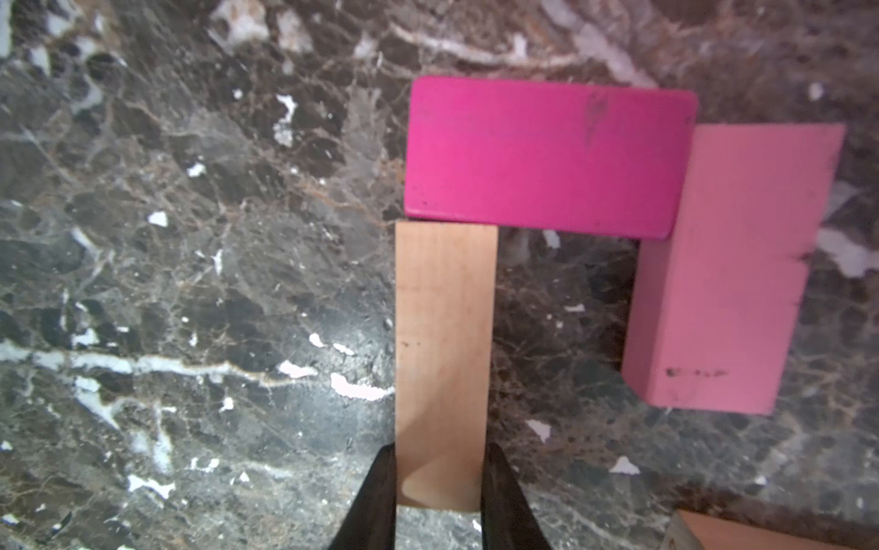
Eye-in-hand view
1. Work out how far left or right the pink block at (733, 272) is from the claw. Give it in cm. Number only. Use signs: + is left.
-6.6
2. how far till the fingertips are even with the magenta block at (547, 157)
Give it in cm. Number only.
1.0
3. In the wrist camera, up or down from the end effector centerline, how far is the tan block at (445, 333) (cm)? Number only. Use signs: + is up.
4.3
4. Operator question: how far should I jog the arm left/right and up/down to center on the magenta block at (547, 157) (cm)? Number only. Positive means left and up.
(-2.4, 8.0)
